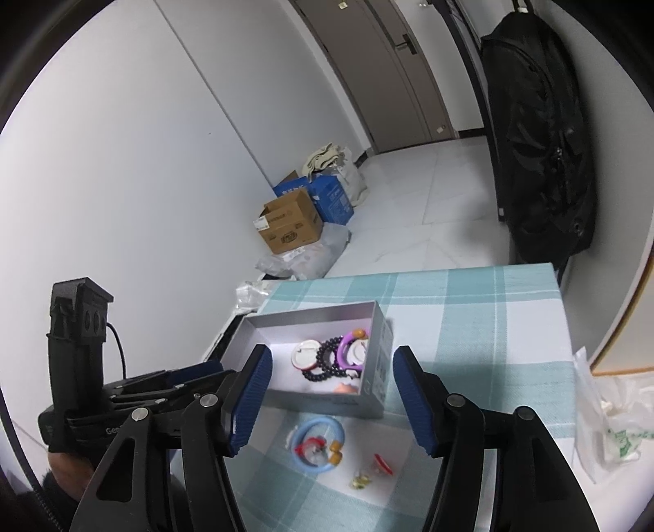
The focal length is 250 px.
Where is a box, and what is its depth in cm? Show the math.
Pixel: (289, 222)
Opposite edges: (262, 236), (316, 210)
Size in the image = sqrt((316 - 262)^2 + (236 - 210)^2) = 60 px
True size ≈ 29.1 cm
Depth = focal length * true size / size in the image = 250 * 29.1 / 60 = 121.2 cm
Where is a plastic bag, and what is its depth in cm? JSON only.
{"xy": [310, 261], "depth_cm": 111.0}
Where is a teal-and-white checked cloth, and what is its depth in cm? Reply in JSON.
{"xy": [489, 329], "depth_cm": 21.7}
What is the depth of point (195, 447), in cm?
5.1
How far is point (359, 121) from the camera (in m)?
2.091
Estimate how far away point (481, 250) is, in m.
0.844
